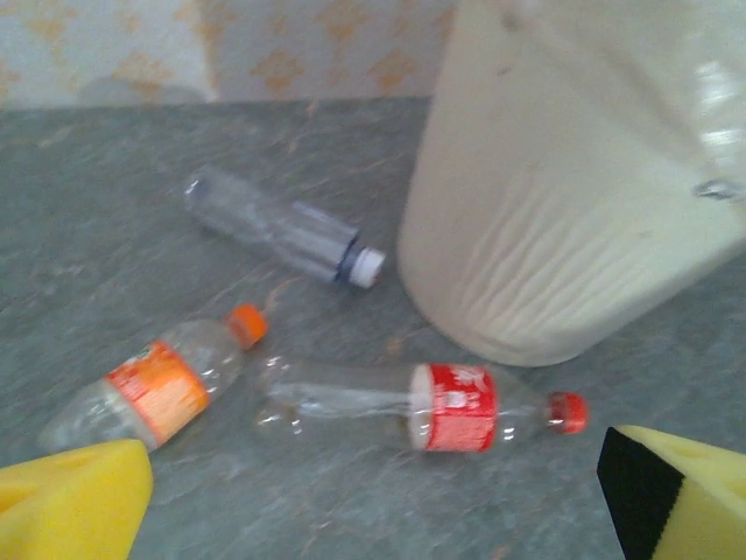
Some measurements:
### Is the gripper positioned left of the red-labelled bottle at (456, 406)?
a. Yes b. No
a

### Which lateral direction should the bin at (560, 233) be displaced in so that it is horizontally centred in the frame, the camera remaining stationary?
a. right b. left
b

### Which way in the image, up or down, should the robot move the red-labelled bottle at (456, 406) to put it at the bin at (560, 233)?
a. up b. down
a

